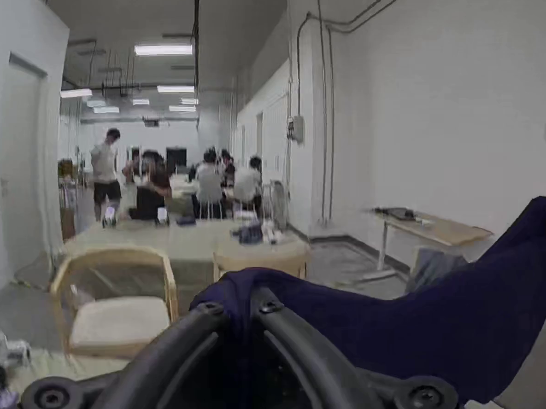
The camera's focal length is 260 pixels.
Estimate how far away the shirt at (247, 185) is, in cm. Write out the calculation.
Real size ≈ 59.0 cm
Edges: (247, 167), (247, 201)
Apparent size = 201 - 167 = 34 px
Depth = focal length * real size / apparent size = 260 * 59.0 / 34 = 451.2 cm
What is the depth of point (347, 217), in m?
3.685
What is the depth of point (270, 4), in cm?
532.3
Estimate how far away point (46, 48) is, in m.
2.441
